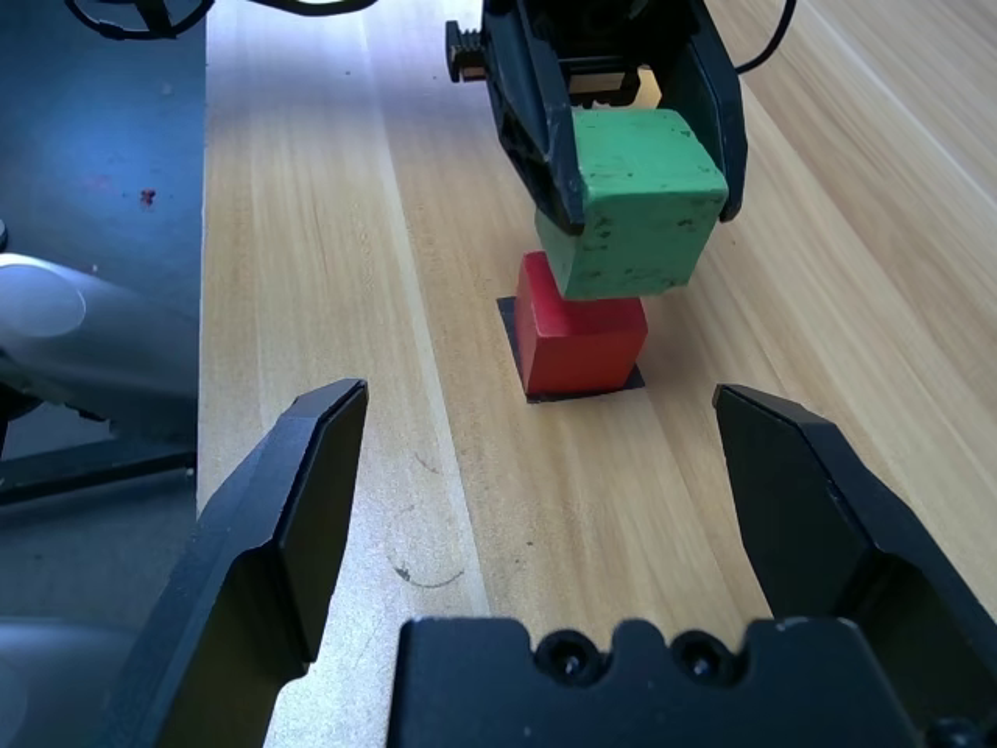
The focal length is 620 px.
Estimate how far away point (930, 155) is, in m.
0.330
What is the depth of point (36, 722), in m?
0.270
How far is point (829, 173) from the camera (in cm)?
31.6
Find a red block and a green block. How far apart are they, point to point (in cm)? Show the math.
Red block: pixel (580, 346), depth ≈ 21.0 cm
Green block: pixel (656, 190), depth ≈ 15.8 cm
Gap in the image plane ≈ 4.0 cm
Depth gap = 21.0 − 15.8 = 5.2 cm
Total distance = √(gap in the image plane² + depth gap²) = √(4.0² + 5.2²) = 6.6 cm
